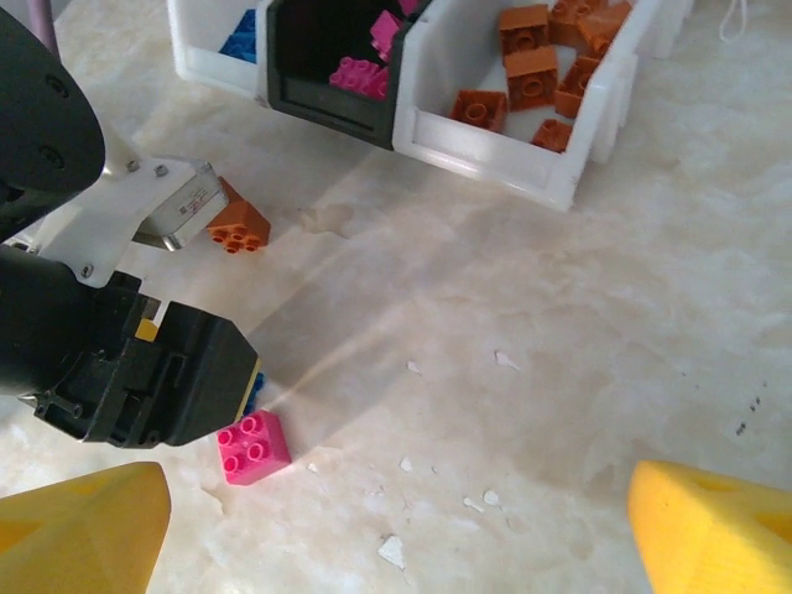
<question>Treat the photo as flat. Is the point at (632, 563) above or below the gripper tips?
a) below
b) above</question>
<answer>a)</answer>
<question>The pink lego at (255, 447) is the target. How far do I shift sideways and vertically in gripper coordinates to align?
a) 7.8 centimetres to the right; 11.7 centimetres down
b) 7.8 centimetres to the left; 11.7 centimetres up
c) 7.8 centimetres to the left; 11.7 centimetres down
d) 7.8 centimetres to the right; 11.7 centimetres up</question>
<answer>c)</answer>
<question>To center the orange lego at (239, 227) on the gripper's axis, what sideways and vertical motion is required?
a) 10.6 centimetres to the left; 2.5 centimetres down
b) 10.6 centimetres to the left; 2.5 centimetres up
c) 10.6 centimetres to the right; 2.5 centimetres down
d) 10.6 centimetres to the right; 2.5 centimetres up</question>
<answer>a)</answer>
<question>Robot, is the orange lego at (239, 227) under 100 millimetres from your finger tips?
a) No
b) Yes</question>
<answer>a)</answer>
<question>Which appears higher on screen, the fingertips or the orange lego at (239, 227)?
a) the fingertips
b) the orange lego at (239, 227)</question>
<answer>b)</answer>
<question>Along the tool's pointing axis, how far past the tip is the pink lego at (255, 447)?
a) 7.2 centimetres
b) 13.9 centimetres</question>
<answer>b)</answer>
